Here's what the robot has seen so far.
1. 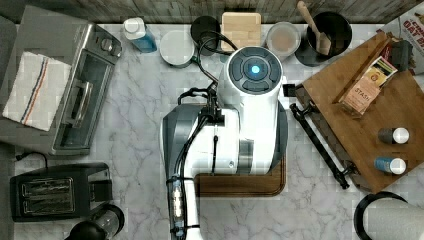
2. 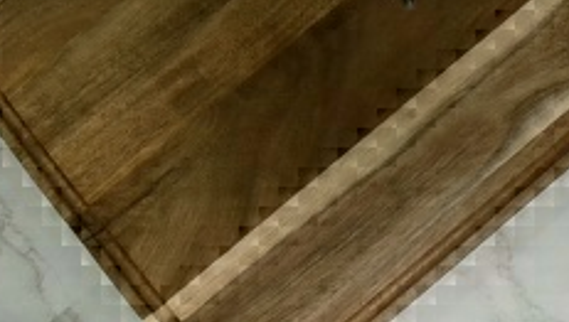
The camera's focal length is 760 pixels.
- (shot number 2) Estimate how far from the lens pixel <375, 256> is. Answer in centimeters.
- 42.9 centimeters
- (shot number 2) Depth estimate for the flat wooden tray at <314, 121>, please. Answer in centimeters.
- 44.3 centimeters
